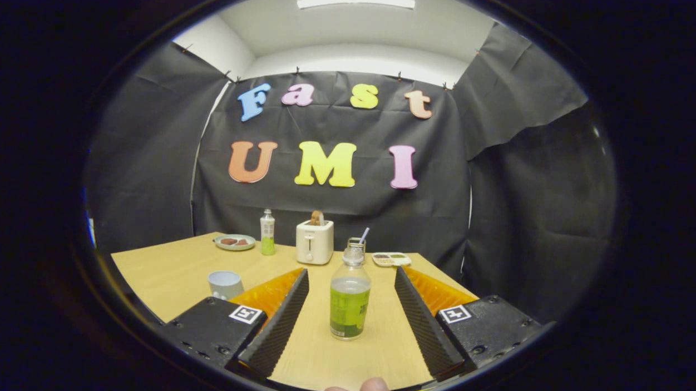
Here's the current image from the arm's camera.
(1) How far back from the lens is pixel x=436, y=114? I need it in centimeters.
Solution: It's roughly 93.9 centimeters from the lens.
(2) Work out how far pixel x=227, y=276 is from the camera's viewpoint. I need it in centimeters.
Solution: Estimated at 26.8 centimeters.
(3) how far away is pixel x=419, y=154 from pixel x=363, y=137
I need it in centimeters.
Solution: Best guess: 33.8 centimeters.
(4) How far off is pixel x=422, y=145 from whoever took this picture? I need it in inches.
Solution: I'd say 36.5 inches.
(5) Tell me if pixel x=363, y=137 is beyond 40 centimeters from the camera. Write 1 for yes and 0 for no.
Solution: 1
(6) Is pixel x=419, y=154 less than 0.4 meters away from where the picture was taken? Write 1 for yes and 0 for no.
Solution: 0
